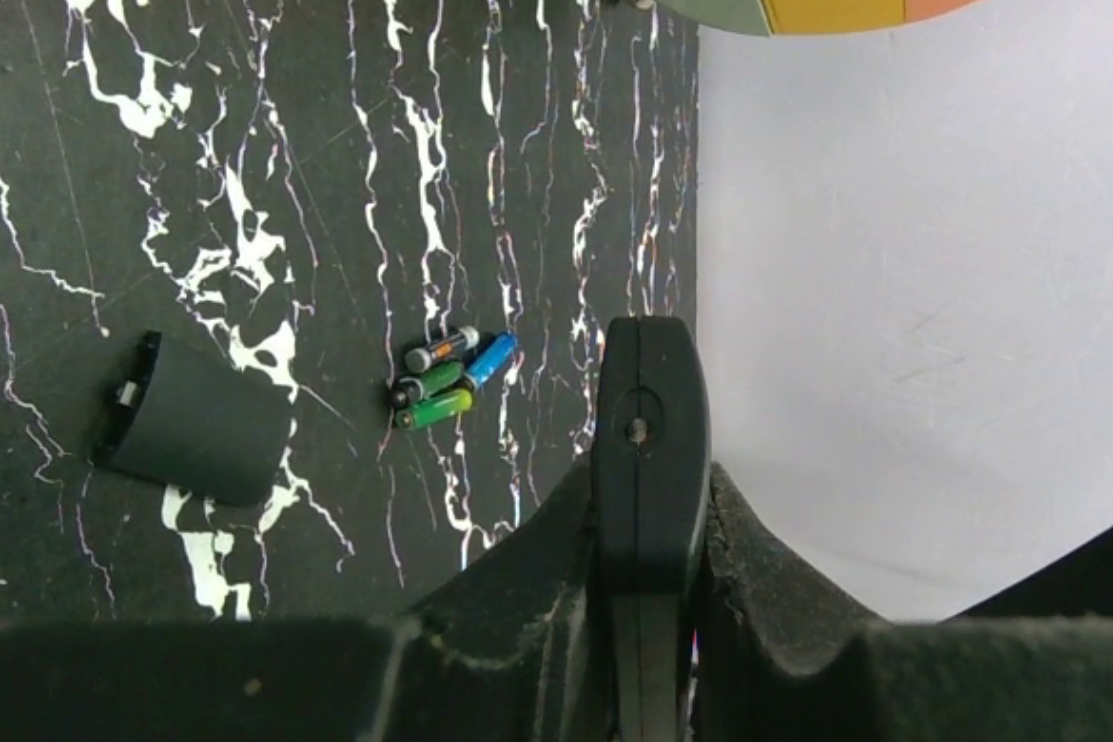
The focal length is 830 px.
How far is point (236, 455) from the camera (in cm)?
25.0
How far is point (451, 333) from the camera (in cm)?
36.2
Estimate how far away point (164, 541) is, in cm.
23.5
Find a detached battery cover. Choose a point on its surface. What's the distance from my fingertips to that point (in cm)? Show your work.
Where the fingertips would meet: pixel (653, 473), depth ≈ 14.9 cm
Detached battery cover: pixel (196, 434), depth ≈ 23.6 cm
Forward = object depth - fingertip depth = 23.6 - 14.9 = 8.7 cm
Right of the fingertips ≈ -13.3 cm
Down from the fingertips ≈ -0.1 cm
Total distance = sqrt(forward^2 + right^2 + down^2) = sqrt(8.7^2 + (-13.3)^2 + (-0.1)^2) = 15.9 cm
